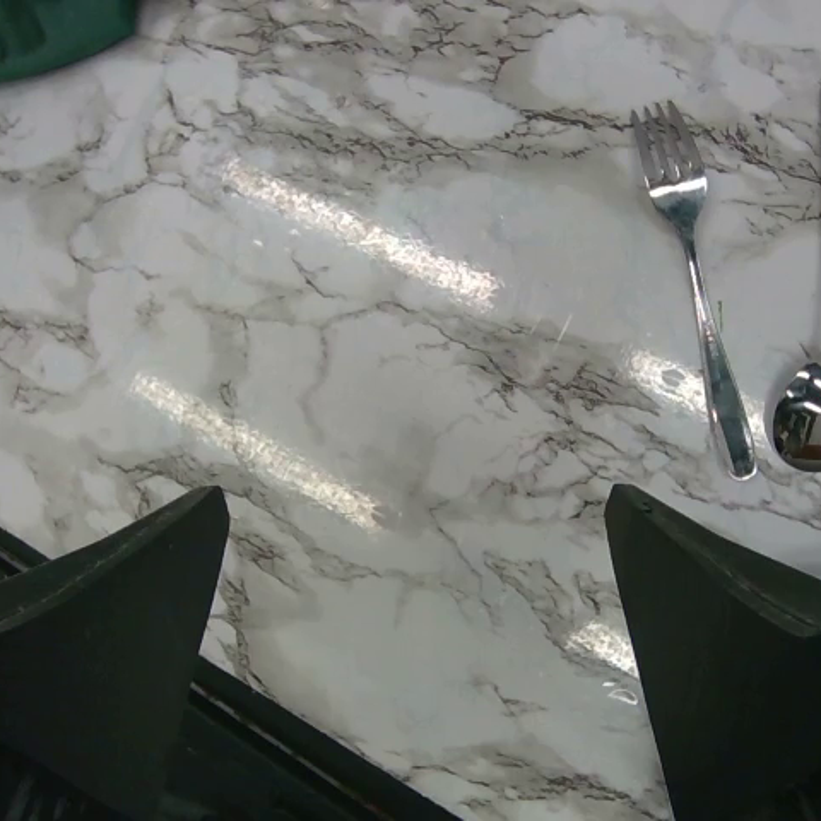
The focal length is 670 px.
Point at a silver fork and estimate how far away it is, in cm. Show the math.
Pixel: (673, 170)
Endpoints: (657, 104), (750, 476)
Size in pixels = sqrt((750 - 657)^2 + (476 - 104)^2) = 383 px
True size ≈ 16.6 cm
Distance from the camera = focal length * true size / size in pixels = 670 * 16.6 / 383 = 29.0 cm
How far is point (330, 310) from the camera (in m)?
0.321
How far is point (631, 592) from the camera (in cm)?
13.2
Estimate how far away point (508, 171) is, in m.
0.304
